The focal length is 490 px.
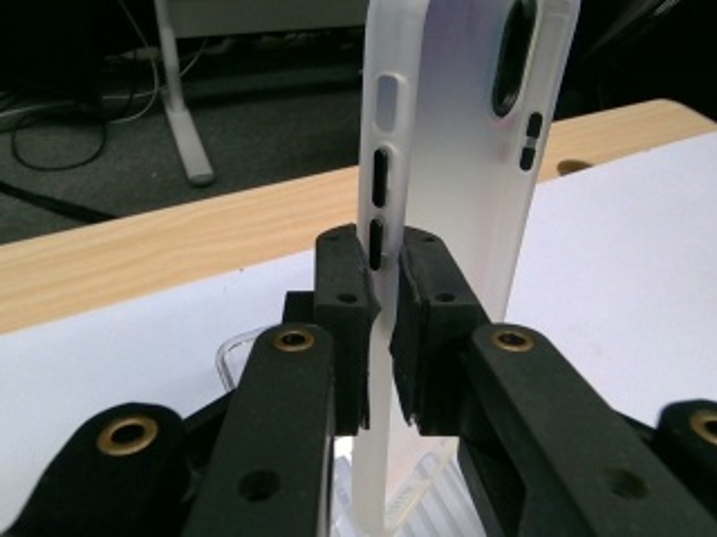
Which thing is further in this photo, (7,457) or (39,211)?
(39,211)

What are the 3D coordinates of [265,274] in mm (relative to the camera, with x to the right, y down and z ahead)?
(-59, 4, 308)

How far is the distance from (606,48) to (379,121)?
751 mm

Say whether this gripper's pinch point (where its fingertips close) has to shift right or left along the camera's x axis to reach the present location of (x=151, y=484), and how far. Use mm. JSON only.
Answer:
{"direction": "left", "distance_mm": 29}

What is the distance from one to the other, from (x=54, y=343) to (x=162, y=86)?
1.57 meters

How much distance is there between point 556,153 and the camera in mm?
492

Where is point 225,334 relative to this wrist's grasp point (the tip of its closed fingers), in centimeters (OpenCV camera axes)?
(-8.3, 3.6, 16.3)

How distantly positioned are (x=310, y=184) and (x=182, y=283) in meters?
0.14

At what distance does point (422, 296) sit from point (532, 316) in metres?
0.25

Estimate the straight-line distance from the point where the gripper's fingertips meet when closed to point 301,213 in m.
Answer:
0.28

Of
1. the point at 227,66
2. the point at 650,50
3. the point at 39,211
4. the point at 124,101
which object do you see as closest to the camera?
the point at 650,50

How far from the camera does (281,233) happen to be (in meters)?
0.36

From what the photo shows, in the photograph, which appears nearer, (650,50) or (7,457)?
(7,457)

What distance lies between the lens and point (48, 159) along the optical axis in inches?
51.96

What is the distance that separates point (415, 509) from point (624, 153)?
443 mm

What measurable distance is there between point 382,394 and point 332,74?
1923mm

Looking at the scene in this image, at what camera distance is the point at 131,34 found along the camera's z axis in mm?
1534

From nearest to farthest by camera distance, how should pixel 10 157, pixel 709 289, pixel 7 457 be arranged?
pixel 7 457, pixel 709 289, pixel 10 157

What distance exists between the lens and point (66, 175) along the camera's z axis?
1285 mm

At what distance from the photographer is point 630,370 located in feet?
0.96

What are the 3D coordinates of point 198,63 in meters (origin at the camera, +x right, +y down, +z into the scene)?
(-0.602, -0.770, 1.800)

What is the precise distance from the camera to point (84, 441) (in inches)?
2.25

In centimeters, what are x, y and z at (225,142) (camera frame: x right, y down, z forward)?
(-41.4, -39.2, 149.3)

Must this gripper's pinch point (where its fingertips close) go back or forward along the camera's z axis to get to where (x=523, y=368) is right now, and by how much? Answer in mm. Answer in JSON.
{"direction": "back", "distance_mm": 45}

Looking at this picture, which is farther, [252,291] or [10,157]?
[10,157]

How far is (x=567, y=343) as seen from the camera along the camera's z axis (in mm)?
302

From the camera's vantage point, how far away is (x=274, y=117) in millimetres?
1619
